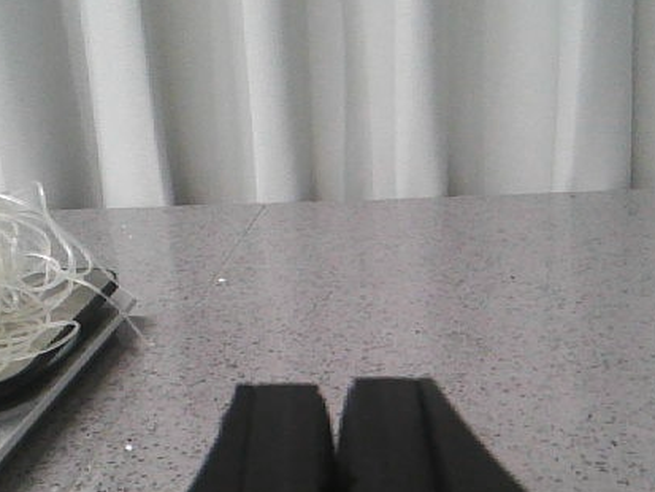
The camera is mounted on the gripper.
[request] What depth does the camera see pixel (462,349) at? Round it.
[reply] 41cm.
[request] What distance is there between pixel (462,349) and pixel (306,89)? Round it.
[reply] About 37cm, straight-line.
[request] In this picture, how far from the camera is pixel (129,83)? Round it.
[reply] Close to 71cm.
